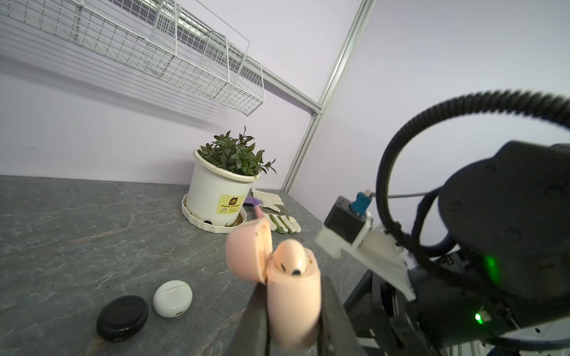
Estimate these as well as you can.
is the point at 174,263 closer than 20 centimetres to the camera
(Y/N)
N
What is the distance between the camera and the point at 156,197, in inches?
20.0 inches
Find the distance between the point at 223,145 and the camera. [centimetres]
47.0 centimetres
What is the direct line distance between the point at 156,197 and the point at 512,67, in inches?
40.2 inches
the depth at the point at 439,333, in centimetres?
14.2 centimetres
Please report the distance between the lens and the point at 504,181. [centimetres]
9.1 centimetres
